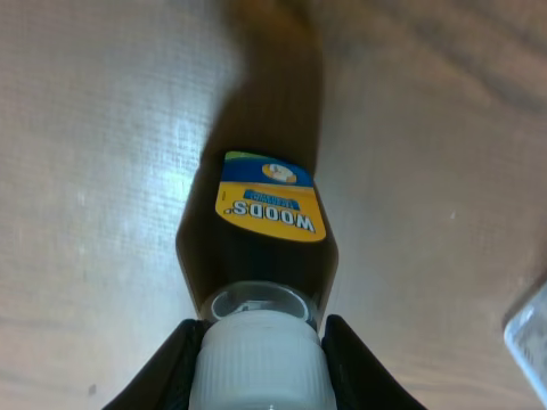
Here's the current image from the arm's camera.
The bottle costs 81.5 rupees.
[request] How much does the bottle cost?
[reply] The bottle costs 81.5 rupees.
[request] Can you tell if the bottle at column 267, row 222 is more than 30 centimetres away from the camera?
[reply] no
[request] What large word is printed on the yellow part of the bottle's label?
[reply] WOODS'
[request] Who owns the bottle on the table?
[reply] Can't tell from the photo
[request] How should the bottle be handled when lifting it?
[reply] Grip firmly and keep it upright
